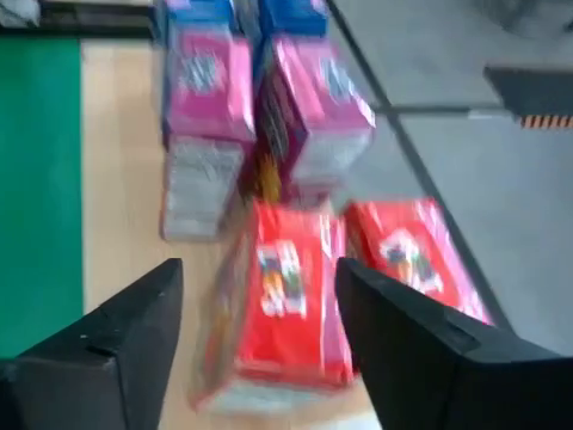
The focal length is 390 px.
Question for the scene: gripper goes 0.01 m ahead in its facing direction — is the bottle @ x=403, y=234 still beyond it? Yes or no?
I can't tell, because I don't see any bottle.

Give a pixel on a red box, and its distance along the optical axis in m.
x=283, y=293, 0.148 m

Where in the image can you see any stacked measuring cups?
I don't see any stacked measuring cups in this image.

